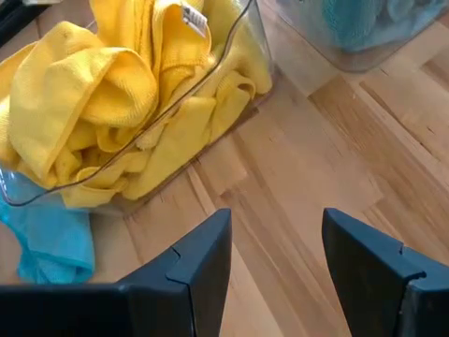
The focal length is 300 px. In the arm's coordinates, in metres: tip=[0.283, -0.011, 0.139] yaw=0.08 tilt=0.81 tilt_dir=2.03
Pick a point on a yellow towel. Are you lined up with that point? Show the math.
Yellow towel: pixel (56, 109)
Spot straight below the gripper: (335, 258)
Gap right in the image ≈ -0.178 m
Gap up in the image ≈ 0.102 m
Image right, in the arm's axes = (cos(yaw), sin(yaw)) = (cos(0.08), sin(0.08)) = (0.997, 0.080)
Image up, in the arm's axes = (-sin(yaw), cos(yaw)) = (-0.080, 0.997)
Move = gap right × image right + gap up × image up = -0.178 × (0.997, 0.080) + 0.102 × (-0.080, 0.997) = (-0.186, 0.087) m
New position = tip + move = (0.283, -0.011) + (-0.186, 0.087) = (0.097, 0.076) m
Length of the move = √((-0.186)² + 0.087²) = 0.205 m
Lined up (within 0.02 m)? 0.205 ≥ 0.02, so no
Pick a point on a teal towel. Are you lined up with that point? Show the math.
Teal towel: pixel (50, 228)
Spot straight below the gripper: (335, 258)
Gap right in the image ≈ -0.285 m
Gap up in the image ≈ 0.034 m
Image right, in the arm's axes = (cos(yaw), sin(yaw)) = (cos(0.08), sin(0.08)) = (0.997, 0.080)
Image up, in the arm's axes = (-sin(yaw), cos(yaw)) = (-0.080, 0.997)
Move = gap right × image right + gap up × image up = -0.285 × (0.997, 0.080) + 0.034 × (-0.080, 0.997) = (-0.287, 0.011) m
New position = tip + move = (0.283, -0.011) + (-0.287, 0.011) = (-0.004, 0.000) m
Length of the move = √((-0.287)² + 0.011²) = 0.287 m
Lined up (within 0.02 m)? 0.287 ≥ 0.02, so no
